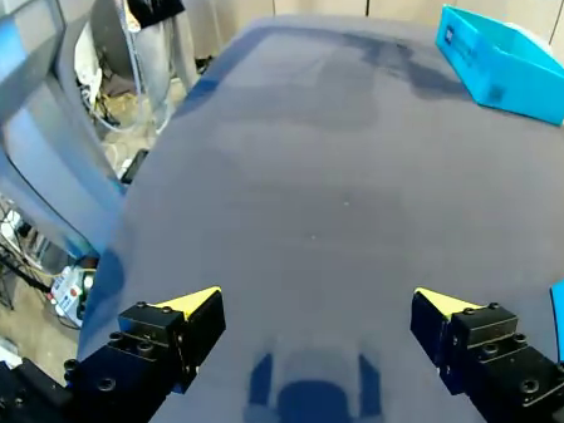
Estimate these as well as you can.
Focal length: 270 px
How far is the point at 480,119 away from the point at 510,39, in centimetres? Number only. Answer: 52.0
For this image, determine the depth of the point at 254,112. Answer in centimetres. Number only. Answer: 45.4
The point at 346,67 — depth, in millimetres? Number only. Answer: 521
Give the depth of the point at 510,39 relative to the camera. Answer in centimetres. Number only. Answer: 47.4
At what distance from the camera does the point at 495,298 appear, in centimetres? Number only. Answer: 22.7
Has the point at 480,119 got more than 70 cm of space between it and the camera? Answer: No.
